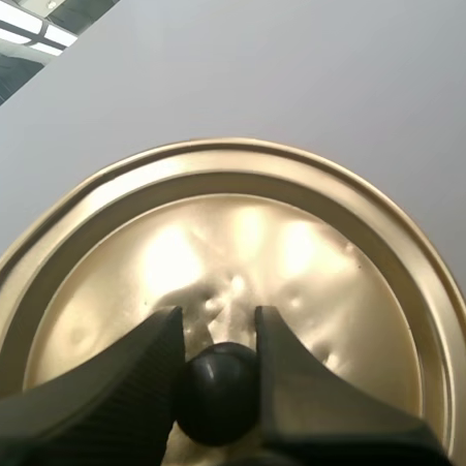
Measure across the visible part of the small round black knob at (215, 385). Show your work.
Actual size ≈ 2.7 cm
Edges: (215, 344), (215, 445)
Size in pixels = 445 − 344 = 101 px
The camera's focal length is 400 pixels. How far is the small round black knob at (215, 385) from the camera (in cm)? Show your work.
Distance = focal length × actual size / size in pixels = 400 × 2.7 / 101 = 10.7 cm
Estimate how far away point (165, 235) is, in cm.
15.1
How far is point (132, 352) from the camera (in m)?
0.09
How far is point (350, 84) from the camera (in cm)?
46.3
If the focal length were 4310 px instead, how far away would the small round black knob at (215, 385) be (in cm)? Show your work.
Distance = focal length × actual size / size in pixels = 4310 × 2.7 / 101 = 115.2 cm
